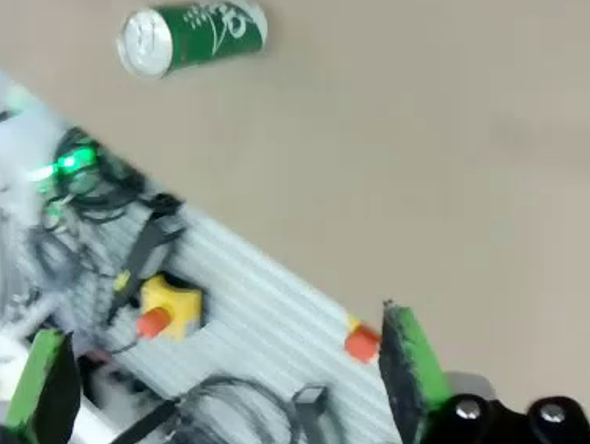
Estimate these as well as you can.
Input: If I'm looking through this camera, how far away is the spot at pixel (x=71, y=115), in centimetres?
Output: 65.1 centimetres
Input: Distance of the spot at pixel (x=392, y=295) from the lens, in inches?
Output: 20.5 inches
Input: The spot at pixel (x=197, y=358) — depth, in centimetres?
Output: 89.4 centimetres
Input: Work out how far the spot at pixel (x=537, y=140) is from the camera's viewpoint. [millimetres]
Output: 409 millimetres
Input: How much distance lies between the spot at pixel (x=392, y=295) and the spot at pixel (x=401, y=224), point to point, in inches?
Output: 2.9 inches
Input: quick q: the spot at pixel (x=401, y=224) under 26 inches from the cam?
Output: Yep
